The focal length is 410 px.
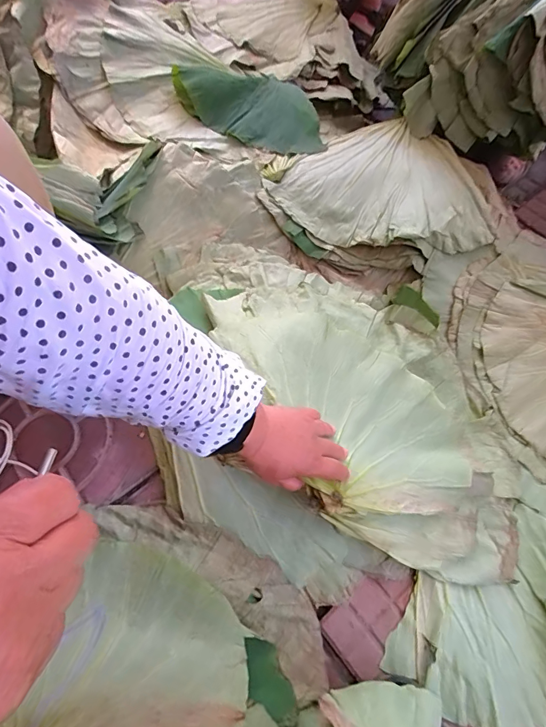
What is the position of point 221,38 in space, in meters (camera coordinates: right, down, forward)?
(-0.140, -0.909, 1.137)

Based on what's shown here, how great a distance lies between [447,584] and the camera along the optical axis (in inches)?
23.35

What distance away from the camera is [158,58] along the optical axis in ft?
3.194

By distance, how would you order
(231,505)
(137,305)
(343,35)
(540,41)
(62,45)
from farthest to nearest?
(343,35)
(62,45)
(540,41)
(231,505)
(137,305)

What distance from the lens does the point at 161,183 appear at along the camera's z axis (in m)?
0.813

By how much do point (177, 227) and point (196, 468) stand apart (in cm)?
46.9

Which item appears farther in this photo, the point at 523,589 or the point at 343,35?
the point at 343,35

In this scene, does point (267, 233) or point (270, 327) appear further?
point (267, 233)

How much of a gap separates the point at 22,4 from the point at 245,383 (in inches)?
42.16

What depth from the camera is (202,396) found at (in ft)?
1.218

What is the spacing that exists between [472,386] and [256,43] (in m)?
1.082

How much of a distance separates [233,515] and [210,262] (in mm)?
465

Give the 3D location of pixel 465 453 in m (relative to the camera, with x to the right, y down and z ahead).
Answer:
(0.318, 0.148, 0.675)

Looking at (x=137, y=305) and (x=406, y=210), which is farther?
(x=406, y=210)

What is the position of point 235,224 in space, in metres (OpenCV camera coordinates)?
(-0.073, -0.277, 0.815)

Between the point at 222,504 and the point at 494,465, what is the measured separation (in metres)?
0.444

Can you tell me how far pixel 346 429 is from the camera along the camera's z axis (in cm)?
62.8

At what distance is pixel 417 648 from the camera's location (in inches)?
22.29

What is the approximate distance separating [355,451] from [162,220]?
56.5 cm

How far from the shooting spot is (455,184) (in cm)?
84.8

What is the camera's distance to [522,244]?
90.5cm

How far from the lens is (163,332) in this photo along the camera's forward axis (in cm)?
31.9

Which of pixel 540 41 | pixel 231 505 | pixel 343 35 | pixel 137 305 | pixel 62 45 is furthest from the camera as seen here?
pixel 343 35
